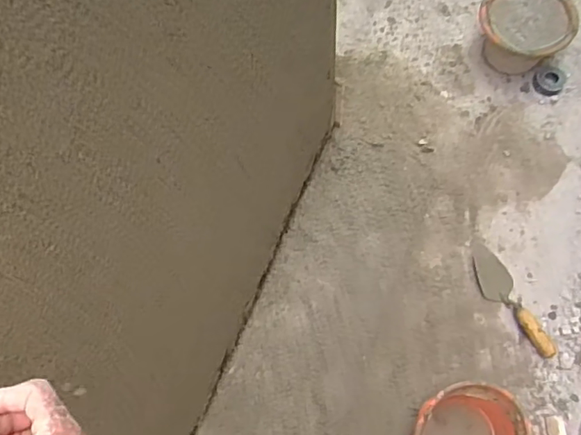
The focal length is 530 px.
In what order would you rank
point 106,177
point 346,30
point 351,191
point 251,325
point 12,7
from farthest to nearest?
1. point 346,30
2. point 351,191
3. point 251,325
4. point 106,177
5. point 12,7

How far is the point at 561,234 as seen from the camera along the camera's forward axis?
1.38m

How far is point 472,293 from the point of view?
1.35m

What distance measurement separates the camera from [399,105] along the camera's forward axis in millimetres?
1606

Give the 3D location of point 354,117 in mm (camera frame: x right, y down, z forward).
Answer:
(187, -293, 1569)

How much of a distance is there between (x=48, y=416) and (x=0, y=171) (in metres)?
0.17

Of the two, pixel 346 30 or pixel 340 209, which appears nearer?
pixel 340 209

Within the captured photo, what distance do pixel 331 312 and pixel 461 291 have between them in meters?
0.34

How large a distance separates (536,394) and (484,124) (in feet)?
2.47

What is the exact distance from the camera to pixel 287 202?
1.27 metres

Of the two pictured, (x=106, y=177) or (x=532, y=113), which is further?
(x=532, y=113)

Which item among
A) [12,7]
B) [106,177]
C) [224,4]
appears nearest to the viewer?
[12,7]

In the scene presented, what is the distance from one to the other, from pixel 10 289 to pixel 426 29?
158.2 centimetres

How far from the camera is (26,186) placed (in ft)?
1.27

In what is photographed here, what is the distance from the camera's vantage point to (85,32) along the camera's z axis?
39.2 cm

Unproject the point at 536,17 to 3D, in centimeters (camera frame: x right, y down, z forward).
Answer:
(67.5, -54.7, 147.7)

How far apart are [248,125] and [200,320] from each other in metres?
0.43

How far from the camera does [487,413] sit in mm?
1145

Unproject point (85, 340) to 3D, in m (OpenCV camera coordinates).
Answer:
(-0.214, 0.129, 0.543)

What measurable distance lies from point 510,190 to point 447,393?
620 mm

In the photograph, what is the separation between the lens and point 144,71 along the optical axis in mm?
487

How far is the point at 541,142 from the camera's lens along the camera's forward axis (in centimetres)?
150.8

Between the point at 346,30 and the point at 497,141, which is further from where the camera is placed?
the point at 346,30
